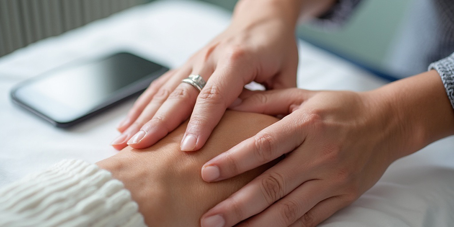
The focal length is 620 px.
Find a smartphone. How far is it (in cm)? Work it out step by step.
Pixel: (85, 87)
Opposite edges: (14, 102), (165, 67)
Apparent size = sqrt((165 - 14)**2 + (102 - 67)**2) = 155 px
True size ~ 14.0 cm
Depth = focal length * true size / apparent size = 620 * 14.0 / 155 = 56.0 cm
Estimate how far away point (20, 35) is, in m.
0.687
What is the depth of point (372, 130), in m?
0.459
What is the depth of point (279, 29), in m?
0.540
